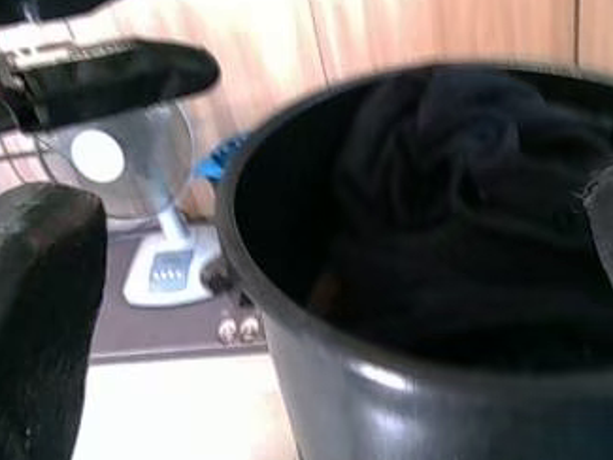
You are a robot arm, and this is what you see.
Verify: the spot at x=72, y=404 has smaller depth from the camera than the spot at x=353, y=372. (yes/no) Yes.
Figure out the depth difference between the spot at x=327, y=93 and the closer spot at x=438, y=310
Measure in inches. 2.7
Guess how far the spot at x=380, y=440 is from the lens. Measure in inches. 13.6
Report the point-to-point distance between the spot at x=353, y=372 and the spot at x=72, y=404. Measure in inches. 9.5
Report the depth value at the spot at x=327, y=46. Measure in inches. 50.6
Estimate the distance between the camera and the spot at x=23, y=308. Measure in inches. 2.7
